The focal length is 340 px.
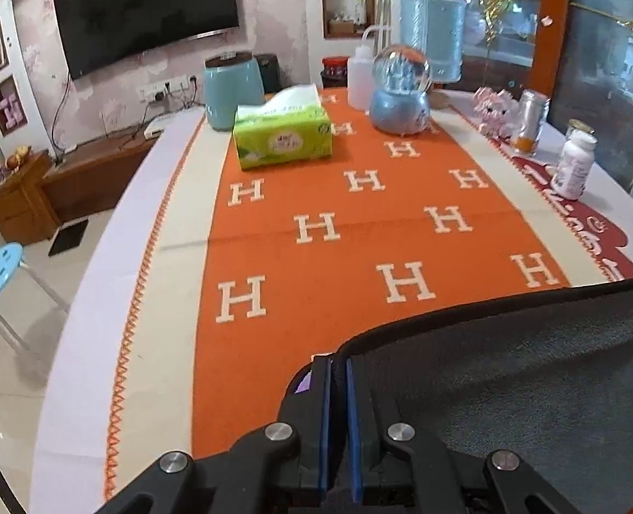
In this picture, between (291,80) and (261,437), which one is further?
(291,80)

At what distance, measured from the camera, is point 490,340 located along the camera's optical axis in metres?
0.150

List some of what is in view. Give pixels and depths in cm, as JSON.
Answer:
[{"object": "towel", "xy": [514, 393], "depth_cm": 15.3}]

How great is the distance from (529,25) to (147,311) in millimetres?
2072

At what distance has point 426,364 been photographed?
0.143 metres

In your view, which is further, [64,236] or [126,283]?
[64,236]

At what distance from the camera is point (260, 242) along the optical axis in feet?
1.144

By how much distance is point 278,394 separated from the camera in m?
0.230

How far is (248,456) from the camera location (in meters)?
0.064

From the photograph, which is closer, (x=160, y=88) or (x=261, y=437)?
(x=261, y=437)

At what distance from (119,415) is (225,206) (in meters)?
0.269

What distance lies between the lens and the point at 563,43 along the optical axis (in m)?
0.502

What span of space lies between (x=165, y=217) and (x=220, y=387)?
25.2 centimetres

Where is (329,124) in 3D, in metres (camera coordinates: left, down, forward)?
(-0.016, -0.182, 0.434)

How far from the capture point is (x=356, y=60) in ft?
1.769

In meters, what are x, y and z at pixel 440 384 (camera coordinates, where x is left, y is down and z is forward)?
(-0.060, 0.061, 0.146)

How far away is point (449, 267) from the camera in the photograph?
1.011 feet

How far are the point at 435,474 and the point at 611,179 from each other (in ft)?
2.312
